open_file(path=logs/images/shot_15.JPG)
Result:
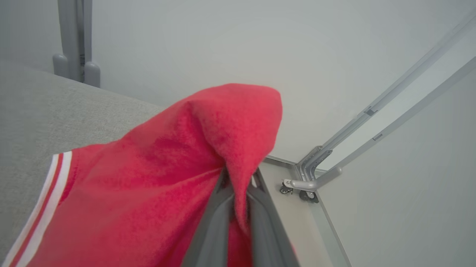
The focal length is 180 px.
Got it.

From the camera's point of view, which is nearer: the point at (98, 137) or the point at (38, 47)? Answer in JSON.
{"answer": "point at (98, 137)"}
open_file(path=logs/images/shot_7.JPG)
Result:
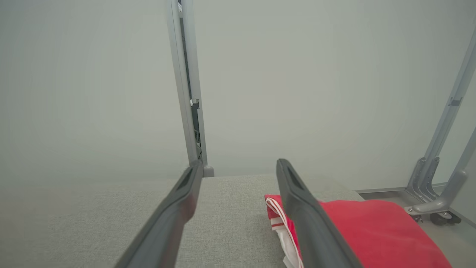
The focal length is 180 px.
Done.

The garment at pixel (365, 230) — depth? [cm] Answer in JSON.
{"answer_cm": 20}
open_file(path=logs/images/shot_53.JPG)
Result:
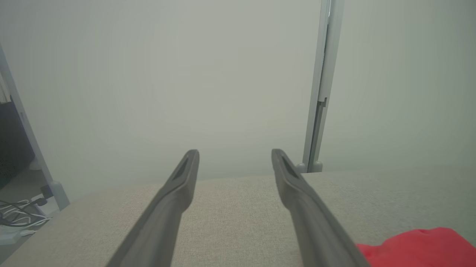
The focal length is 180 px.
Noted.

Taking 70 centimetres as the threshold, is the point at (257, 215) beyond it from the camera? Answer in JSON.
{"answer": false}
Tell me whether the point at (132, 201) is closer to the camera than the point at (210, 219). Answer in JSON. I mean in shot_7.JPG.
{"answer": false}
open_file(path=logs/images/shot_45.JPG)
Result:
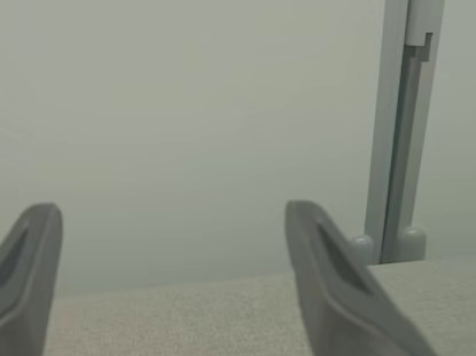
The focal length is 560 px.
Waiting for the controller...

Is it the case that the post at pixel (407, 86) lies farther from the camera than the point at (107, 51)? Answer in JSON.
{"answer": true}
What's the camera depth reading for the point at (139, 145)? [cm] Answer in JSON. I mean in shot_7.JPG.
{"answer_cm": 67}
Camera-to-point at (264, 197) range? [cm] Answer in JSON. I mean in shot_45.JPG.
{"answer_cm": 72}
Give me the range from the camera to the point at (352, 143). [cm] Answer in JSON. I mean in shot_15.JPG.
{"answer_cm": 80}
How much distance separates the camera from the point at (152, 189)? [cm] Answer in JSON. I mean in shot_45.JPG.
{"answer_cm": 68}
